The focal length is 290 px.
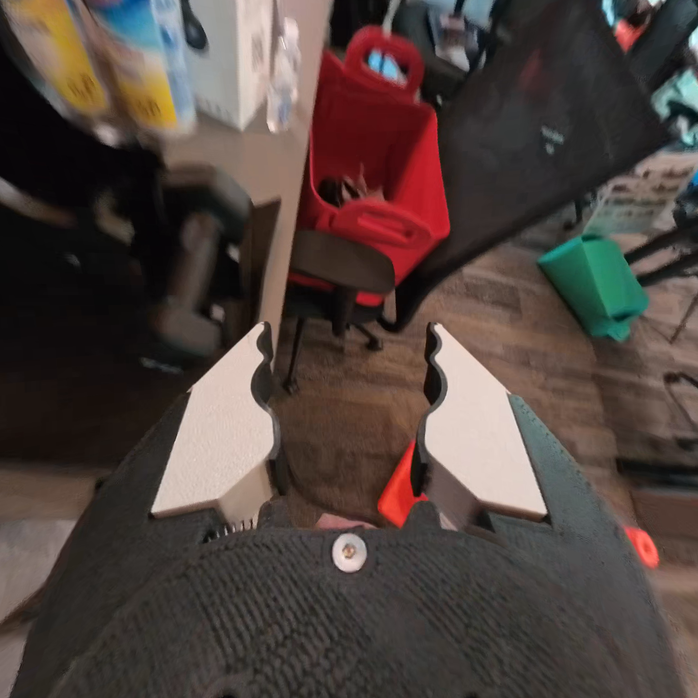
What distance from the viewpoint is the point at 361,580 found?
0.152 ft

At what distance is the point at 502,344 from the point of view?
150.5 cm

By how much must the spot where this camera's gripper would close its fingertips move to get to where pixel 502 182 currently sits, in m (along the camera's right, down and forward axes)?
(0.276, -0.285, 0.374)

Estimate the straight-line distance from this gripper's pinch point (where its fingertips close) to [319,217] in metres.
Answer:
0.439

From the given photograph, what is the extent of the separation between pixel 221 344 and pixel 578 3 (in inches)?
31.51

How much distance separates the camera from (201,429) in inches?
3.02

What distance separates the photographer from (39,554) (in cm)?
38.9

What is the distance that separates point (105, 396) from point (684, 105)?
2.408m

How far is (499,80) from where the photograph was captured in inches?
23.44

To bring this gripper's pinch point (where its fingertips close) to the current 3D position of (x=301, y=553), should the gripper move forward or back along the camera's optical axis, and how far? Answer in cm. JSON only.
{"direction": "back", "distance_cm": 10.3}

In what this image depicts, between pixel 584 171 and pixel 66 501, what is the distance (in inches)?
28.45

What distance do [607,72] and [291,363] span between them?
962mm

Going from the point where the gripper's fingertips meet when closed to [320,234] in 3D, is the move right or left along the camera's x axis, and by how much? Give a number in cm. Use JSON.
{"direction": "left", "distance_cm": 5.0}

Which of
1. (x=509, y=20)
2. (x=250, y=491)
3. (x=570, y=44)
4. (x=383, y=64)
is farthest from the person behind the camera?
(x=383, y=64)

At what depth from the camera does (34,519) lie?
0.245 meters

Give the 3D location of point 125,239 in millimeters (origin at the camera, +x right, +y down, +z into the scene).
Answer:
(-138, -68, 181)

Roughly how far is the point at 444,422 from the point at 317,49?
75.7cm

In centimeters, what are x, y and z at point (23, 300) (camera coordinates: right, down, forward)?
(-31.2, -4.7, 28.1)

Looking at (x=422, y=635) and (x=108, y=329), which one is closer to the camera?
(x=422, y=635)

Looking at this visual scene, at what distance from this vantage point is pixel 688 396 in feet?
6.015

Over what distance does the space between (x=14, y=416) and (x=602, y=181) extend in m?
0.719

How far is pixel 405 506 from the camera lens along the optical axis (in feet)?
3.429

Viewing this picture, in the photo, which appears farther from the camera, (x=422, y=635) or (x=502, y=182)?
(x=502, y=182)

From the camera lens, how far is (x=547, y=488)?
64mm

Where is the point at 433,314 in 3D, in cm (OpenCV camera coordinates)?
(41.6, -16.8, 143.5)

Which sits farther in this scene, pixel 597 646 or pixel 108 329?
pixel 108 329

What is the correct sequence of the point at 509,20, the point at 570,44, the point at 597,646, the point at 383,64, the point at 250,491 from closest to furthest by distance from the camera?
the point at 597,646, the point at 250,491, the point at 570,44, the point at 509,20, the point at 383,64
